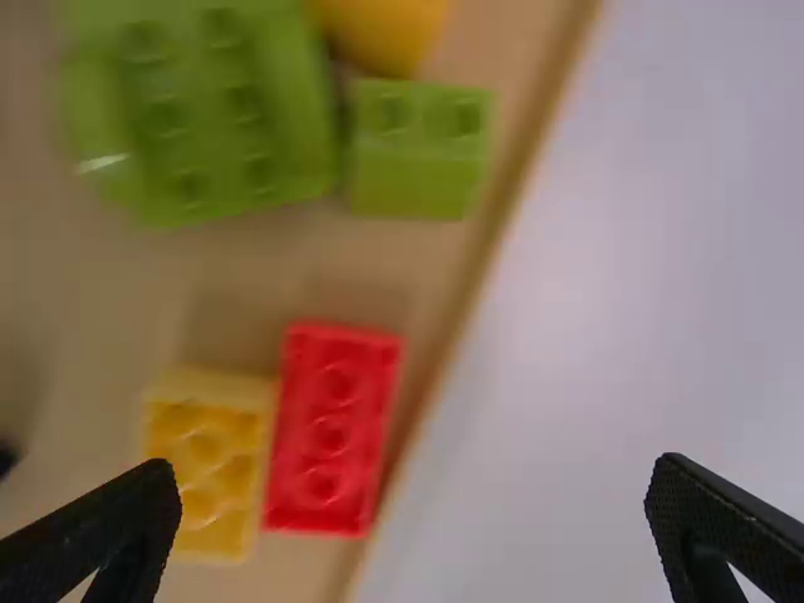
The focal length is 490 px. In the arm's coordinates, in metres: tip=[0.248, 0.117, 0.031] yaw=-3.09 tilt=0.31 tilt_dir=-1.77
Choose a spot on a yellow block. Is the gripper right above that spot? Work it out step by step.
Yellow block: at (207, 471)
Going straight down, the gripper lands at: (399, 390)
Error right in the image ≈ -0.054 m
Error up in the image ≈ -0.017 m
Image right, in the arm's axes = (cos(yaw), sin(yaw)) = (cos(-3.09), sin(-3.09)) = (-0.999, -0.052)
Image up, in the arm's axes = (-sin(yaw), cos(yaw)) = (0.052, -0.999)
Move = error right × image right + error up × image up = -0.054 × (-0.999, -0.052) + (-0.017) × (0.052, -0.999) = (0.053, 0.020) m
Target = tip + move = (0.248, 0.117) + (0.053, 0.020) = (0.301, 0.137) m
Distance to move = √(0.053² + 0.020²) = 0.057 m
Lined up (within 0.02 m)? 0.057 ≥ 0.02, so no
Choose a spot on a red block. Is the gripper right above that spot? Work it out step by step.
Red block: at (334, 426)
Going straight down, the gripper lands at: (399, 390)
Error right in the image ≈ -0.020 m
Error up in the image ≈ -0.011 m
Image right, in the arm's axes = (cos(yaw), sin(yaw)) = (cos(-3.09), sin(-3.09)) = (-0.999, -0.052)
Image up, in the arm's axes = (-sin(yaw), cos(yaw)) = (0.052, -0.999)
Move = error right × image right + error up × image up = -0.020 × (-0.999, -0.052) + (-0.011) × (0.052, -0.999) = (0.019, 0.012) m
Target = tip + move = (0.248, 0.117) + (0.019, 0.012) = (0.267, 0.129) m
Distance to move = √(0.019² + 0.012²) = 0.022 m
Lined up (within 0.02 m)? 0.022 ≥ 0.02, so no
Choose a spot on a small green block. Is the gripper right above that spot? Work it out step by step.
Small green block: at (421, 152)
Going straight down, the gripper lands at: (399, 390)
Error right in the image ≈ 0.004 m
Error up in the image ≈ 0.067 m
Image right, in the arm's axes = (cos(yaw), sin(yaw)) = (cos(-3.09), sin(-3.09)) = (-0.999, -0.052)
Image up, in the arm's axes = (-sin(yaw), cos(yaw)) = (0.052, -0.999)
Move = error right × image right + error up × image up = 0.004 × (-0.999, -0.052) + 0.067 × (0.052, -0.999) = (-0.001, -0.067) m
Target = tip + move = (0.248, 0.117) + (-0.001, -0.067) = (0.247, 0.050) m
Distance to move = √((-0.001)² + (-0.067)²) = 0.067 m
Lined up (within 0.02 m)? 0.067 ≥ 0.02, so no
